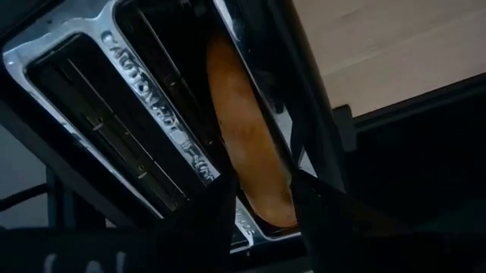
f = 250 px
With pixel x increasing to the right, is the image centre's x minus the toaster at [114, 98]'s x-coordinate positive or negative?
Positive.
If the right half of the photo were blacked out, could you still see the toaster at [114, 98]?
Yes.
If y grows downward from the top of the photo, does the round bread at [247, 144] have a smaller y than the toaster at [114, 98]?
No.
